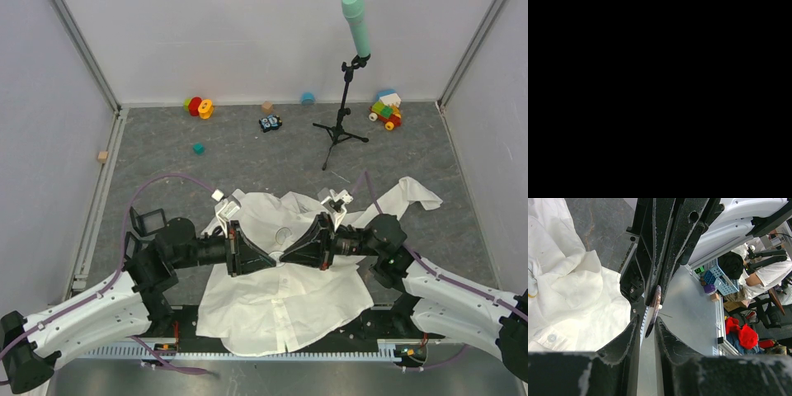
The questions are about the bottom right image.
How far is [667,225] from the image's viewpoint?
146 millimetres

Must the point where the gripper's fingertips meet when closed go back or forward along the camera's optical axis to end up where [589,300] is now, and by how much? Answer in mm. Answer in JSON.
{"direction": "forward", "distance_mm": 124}

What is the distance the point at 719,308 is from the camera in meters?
0.93

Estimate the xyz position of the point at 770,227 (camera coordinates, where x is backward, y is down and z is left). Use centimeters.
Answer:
(-42.1, -16.0, -25.4)

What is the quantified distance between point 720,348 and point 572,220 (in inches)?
27.57

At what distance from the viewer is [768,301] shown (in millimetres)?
3638

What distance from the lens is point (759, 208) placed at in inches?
14.30

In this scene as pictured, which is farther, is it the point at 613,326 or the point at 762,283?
the point at 762,283

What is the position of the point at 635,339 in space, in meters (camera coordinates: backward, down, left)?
(-0.094, 0.023, 0.013)

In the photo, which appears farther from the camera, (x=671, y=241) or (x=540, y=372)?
(x=671, y=241)

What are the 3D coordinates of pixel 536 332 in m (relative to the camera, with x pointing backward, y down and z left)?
(-0.193, 0.041, 0.141)

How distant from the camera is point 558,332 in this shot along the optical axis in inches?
11.02

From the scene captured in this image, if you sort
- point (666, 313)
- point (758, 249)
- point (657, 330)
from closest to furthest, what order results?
point (657, 330) < point (666, 313) < point (758, 249)

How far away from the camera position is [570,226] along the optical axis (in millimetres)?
387

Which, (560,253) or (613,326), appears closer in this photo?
(560,253)

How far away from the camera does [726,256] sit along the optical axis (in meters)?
0.94

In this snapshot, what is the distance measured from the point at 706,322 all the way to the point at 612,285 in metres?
0.47

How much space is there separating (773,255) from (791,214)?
1005 millimetres

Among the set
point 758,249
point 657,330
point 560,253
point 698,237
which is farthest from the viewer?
point 758,249

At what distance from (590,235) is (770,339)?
4.70 meters

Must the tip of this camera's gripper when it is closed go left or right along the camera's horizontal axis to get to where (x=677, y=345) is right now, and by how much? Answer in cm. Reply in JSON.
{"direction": "right", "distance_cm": 1.9}

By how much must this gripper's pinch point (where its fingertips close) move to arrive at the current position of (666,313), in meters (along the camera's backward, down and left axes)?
(-0.417, 0.032, -0.031)

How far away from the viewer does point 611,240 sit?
0.50 m

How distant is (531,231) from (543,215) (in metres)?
0.09

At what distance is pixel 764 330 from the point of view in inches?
165.81

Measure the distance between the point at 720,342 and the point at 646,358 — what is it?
42.8 centimetres

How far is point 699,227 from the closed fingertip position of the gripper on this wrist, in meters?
0.11
